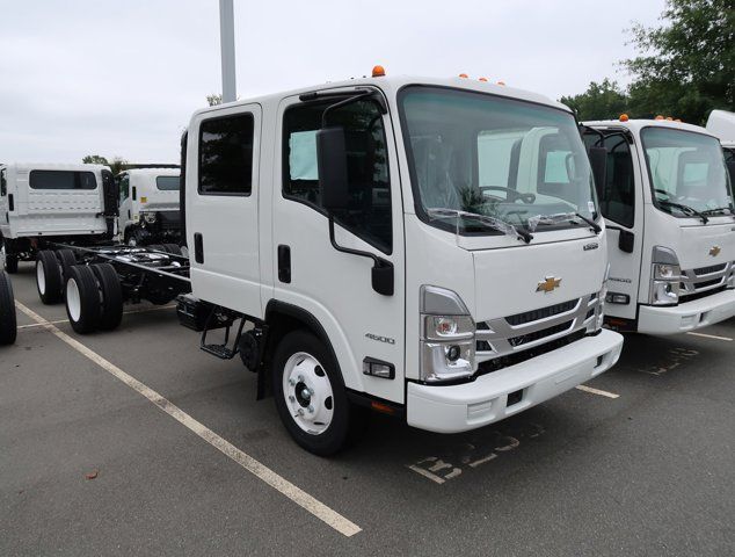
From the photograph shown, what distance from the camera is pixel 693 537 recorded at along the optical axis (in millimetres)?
3016

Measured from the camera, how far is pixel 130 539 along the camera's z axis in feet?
9.93

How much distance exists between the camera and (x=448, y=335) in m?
3.04

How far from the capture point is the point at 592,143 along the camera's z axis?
18.8 feet

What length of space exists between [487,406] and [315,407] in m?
1.26

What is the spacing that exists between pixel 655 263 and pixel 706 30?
1547 cm

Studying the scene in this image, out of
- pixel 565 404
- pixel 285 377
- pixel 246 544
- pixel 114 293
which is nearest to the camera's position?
pixel 246 544

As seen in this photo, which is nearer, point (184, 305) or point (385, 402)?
point (385, 402)

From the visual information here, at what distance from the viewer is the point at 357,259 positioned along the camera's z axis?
3.30 meters

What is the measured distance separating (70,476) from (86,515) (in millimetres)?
572

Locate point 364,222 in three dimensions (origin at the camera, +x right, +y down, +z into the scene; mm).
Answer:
(-17, -325, 3260)

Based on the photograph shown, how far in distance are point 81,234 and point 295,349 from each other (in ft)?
34.4

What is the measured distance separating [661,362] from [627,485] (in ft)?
9.76

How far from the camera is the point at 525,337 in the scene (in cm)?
346

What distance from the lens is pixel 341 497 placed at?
11.2ft

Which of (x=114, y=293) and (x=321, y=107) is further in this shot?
(x=114, y=293)

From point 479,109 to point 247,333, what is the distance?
2424mm

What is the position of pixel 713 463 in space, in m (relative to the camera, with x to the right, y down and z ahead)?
(2.36, 1.26, 3.85)

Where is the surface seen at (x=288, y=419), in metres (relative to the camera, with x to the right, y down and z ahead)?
(-0.57, 1.02, 4.08)

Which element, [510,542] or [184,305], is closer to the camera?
[510,542]

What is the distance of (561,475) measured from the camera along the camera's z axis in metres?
3.69

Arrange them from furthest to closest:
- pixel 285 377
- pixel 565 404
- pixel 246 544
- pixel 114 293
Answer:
pixel 114 293, pixel 565 404, pixel 285 377, pixel 246 544

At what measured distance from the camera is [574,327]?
3.79 meters
